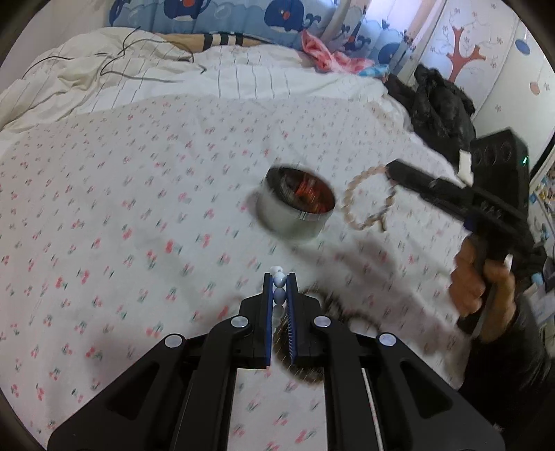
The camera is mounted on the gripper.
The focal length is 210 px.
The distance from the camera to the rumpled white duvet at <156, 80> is 16.7 inches.
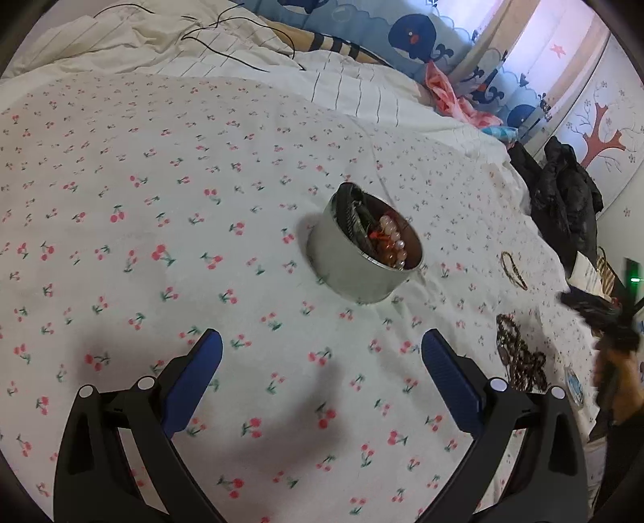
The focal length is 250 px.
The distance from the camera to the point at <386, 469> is 5.0 inches.
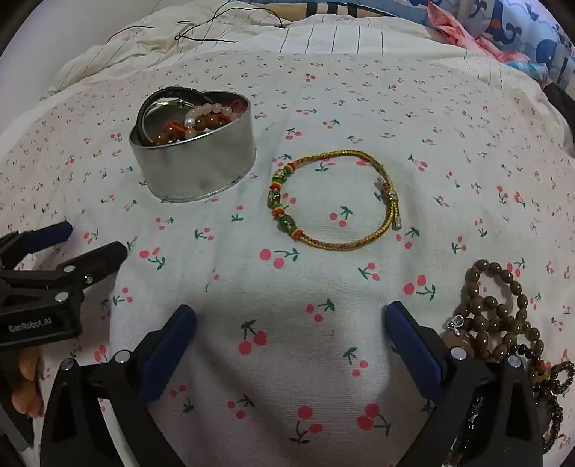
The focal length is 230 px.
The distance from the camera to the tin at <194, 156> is 4.9 inches.
